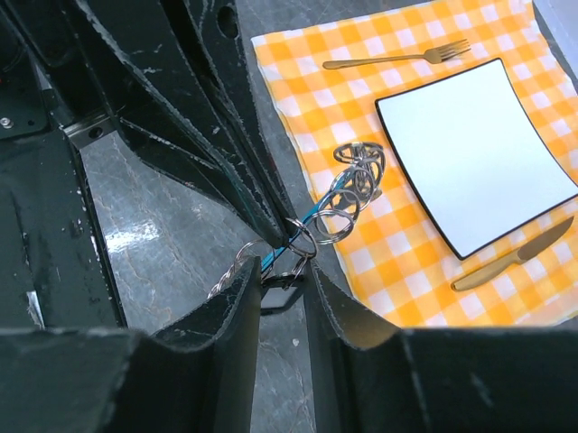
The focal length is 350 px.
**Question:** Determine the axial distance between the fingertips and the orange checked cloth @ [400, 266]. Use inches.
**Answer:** about 5.3 inches

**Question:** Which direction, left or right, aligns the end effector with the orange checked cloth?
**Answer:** right

